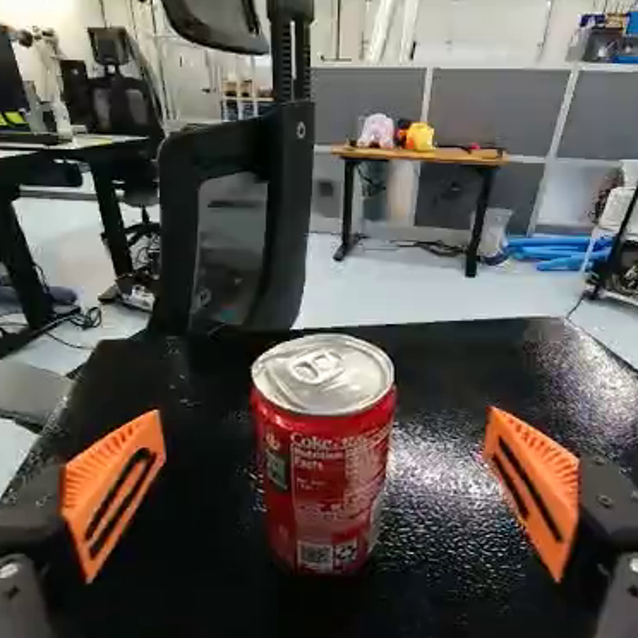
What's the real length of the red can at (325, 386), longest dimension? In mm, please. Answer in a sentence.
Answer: The physical length of the red can at (325, 386) comes to roughly 108 millimetres.
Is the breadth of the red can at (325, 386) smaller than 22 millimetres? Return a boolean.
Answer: False
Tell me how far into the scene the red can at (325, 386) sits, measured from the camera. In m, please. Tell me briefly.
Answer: The red can at (325, 386) sits 0.154 metres from the camera.
